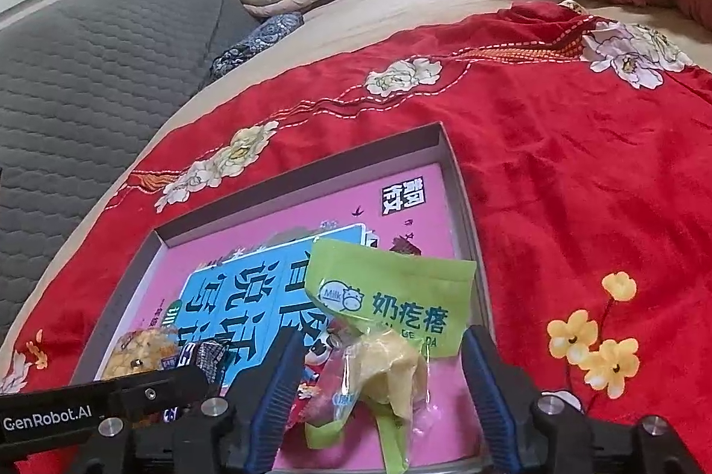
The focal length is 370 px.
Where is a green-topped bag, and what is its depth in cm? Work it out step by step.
Pixel: (414, 294)
Edge pixels: (304, 286), (469, 312)
Size in pixels = sqrt((469 - 304)**2 + (312 - 286)**2) = 167 px
Real size ~ 7.1 cm
Distance from the camera = focal length * real size / size in pixels = 370 * 7.1 / 167 = 15.7 cm
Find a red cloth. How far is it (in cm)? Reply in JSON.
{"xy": [679, 185], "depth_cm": 16.9}
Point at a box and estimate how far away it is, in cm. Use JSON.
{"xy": [401, 188], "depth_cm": 26.3}
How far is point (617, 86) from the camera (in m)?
0.261
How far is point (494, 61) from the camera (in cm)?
35.6
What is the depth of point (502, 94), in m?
0.298
